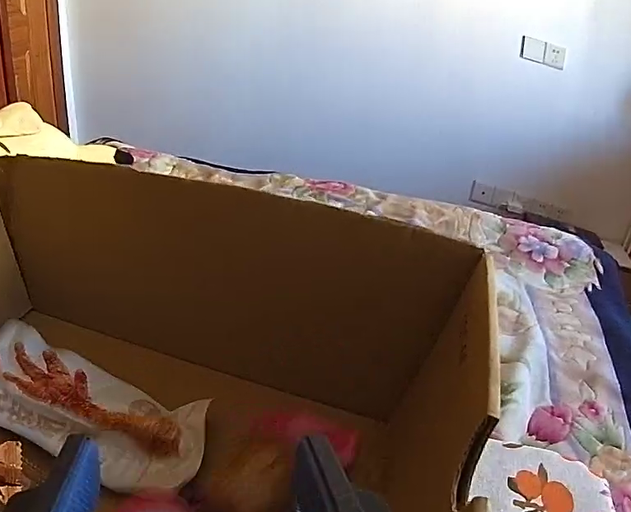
How much depth separates the surface at column 466, row 64 from the surface at column 296, row 138, in meters?
Answer:
About 0.26 meters.
Of the surface at column 500, row 284 and the surface at column 352, row 304, which has the smaller depth?
Answer:
The surface at column 352, row 304.
Camera-to-surface at column 423, row 20 range, in meters?
Answer:
About 1.61 meters.
Find the depth of the surface at column 282, row 83. (in meters)
Answer:
About 1.82 meters.
Compute the depth of the surface at column 299, row 105 in camera coordinates. (in meters)
Answer:
About 1.85 meters.
